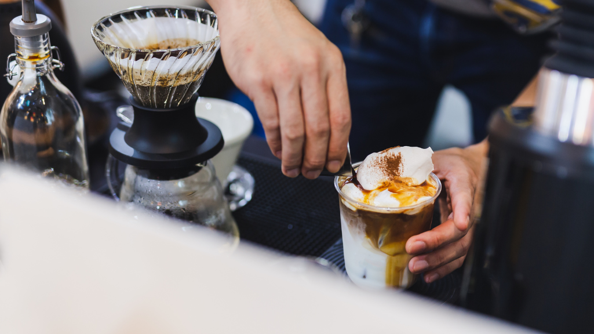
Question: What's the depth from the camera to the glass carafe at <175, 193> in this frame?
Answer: around 72 cm

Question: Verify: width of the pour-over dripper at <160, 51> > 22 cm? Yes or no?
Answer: no

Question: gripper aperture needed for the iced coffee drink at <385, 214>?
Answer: around 8 cm

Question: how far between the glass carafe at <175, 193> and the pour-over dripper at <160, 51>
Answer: around 14 cm

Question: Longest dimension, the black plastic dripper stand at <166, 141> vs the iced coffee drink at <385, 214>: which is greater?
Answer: the iced coffee drink

